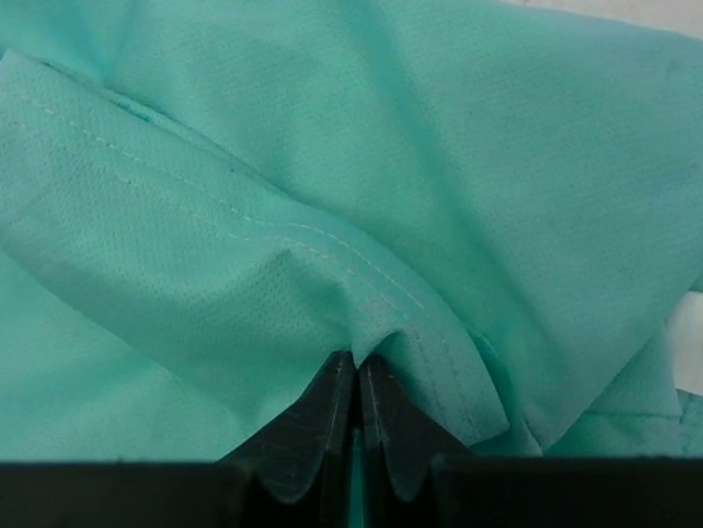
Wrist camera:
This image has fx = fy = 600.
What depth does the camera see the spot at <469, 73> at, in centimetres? 17.8
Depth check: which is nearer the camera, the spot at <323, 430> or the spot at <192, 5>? spot at <323, 430>
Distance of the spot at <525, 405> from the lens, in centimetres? 16.0
